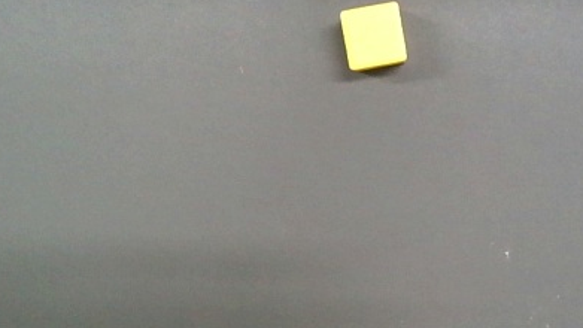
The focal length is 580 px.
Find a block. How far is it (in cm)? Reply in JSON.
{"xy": [373, 36], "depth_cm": 48.7}
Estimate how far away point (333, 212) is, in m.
0.563
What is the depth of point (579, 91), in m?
0.533
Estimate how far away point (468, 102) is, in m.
0.540
